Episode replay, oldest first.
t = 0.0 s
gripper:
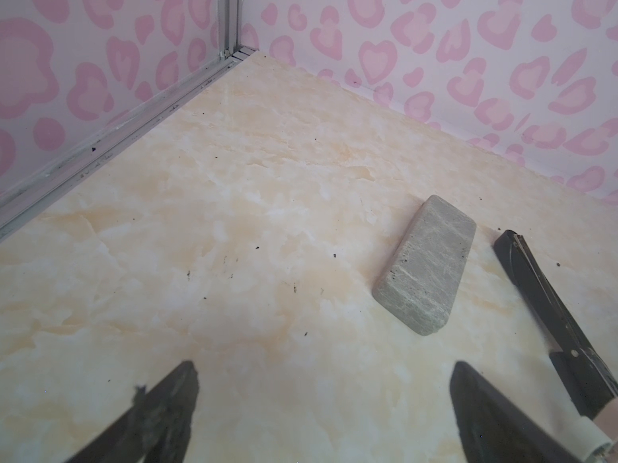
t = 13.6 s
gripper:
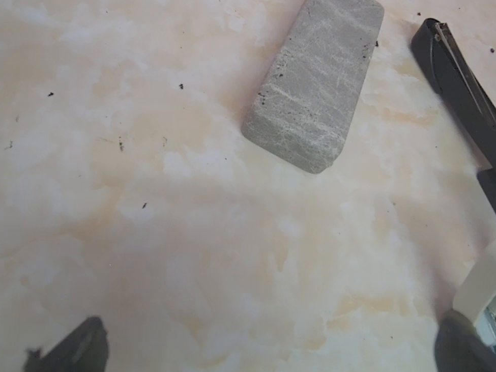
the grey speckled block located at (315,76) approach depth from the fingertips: 170 mm
